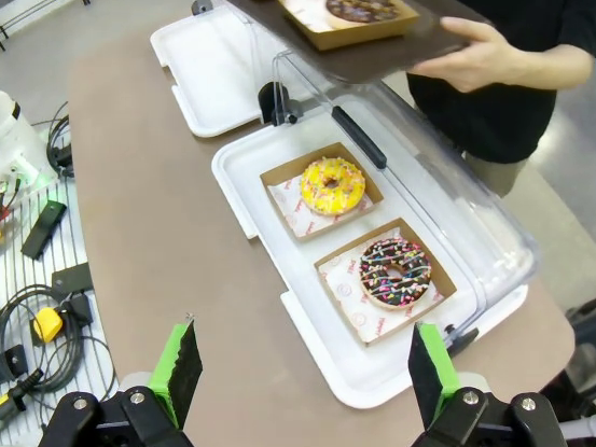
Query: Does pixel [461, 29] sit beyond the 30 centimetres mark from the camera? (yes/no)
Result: yes
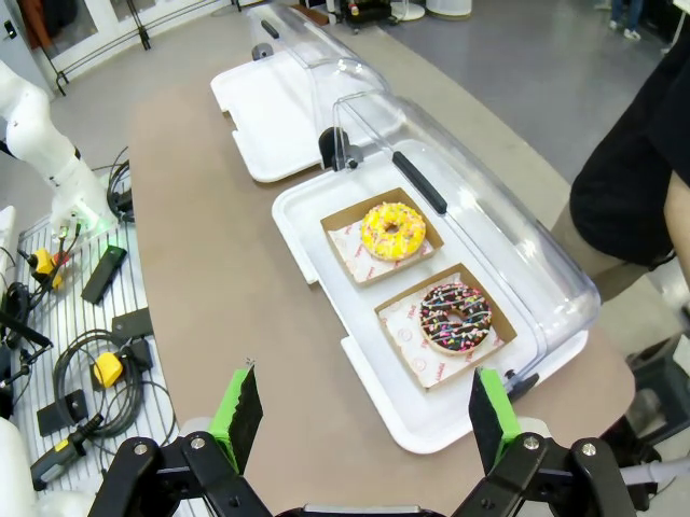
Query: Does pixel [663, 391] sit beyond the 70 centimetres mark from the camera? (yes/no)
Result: yes
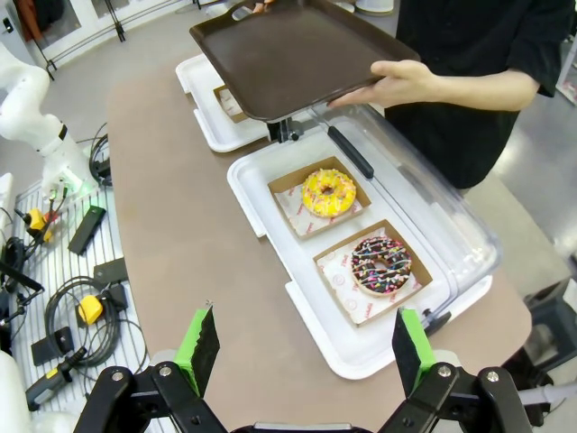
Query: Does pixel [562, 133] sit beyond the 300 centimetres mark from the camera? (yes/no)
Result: no
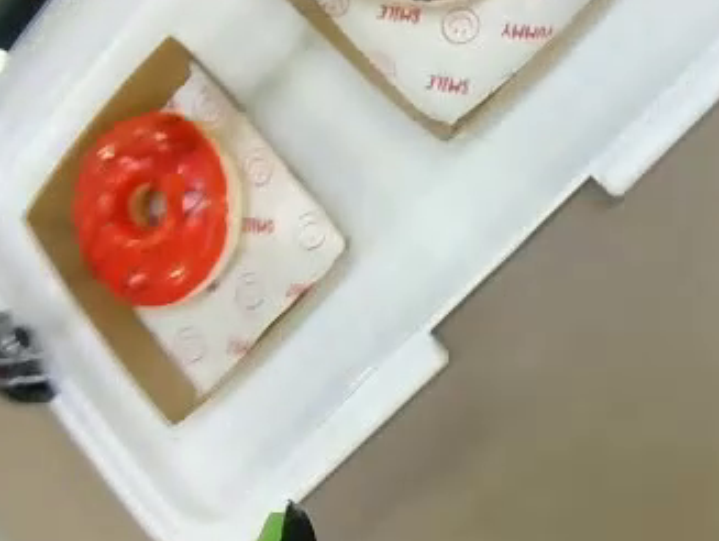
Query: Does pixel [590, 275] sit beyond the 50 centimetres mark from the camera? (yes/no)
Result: no
